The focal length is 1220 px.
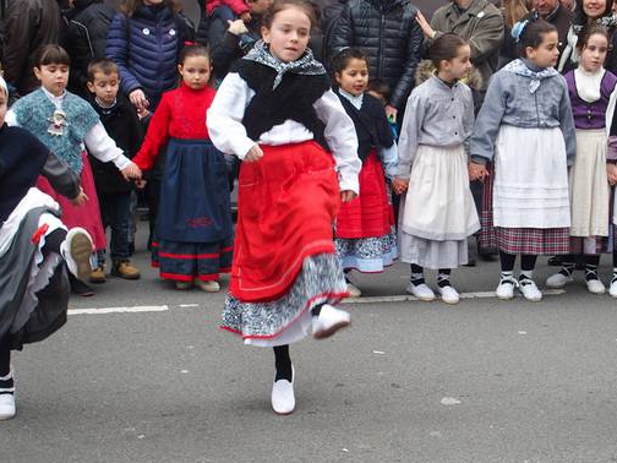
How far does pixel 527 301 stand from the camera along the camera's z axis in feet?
25.5

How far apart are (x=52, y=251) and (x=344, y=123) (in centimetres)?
141

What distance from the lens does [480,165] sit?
25.7ft

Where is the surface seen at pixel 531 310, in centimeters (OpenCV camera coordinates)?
(138, 49, 750)

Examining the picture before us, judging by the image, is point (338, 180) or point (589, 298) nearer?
point (338, 180)

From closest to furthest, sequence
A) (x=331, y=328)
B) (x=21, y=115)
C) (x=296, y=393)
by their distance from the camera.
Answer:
(x=331, y=328) < (x=296, y=393) < (x=21, y=115)

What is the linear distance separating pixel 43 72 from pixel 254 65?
291 centimetres

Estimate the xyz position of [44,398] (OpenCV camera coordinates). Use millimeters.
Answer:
(-1209, 767, 5642)

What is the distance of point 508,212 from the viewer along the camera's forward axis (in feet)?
25.7

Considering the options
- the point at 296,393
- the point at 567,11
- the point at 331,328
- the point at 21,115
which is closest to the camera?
the point at 331,328

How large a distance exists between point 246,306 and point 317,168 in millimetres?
694

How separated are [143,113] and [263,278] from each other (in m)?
4.02

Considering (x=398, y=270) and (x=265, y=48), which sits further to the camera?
(x=398, y=270)

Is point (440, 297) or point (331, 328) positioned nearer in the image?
point (331, 328)

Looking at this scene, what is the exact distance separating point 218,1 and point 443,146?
9.29 ft

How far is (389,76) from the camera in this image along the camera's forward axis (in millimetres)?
9201

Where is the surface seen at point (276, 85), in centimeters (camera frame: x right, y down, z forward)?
(-14, -64, 532)

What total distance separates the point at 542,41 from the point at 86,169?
3096 millimetres

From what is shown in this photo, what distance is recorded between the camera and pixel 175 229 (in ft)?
26.3

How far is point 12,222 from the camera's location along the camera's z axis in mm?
5301

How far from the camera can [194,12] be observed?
40.1 feet

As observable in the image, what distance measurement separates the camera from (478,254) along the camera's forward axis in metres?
9.33

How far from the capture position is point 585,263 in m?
8.25
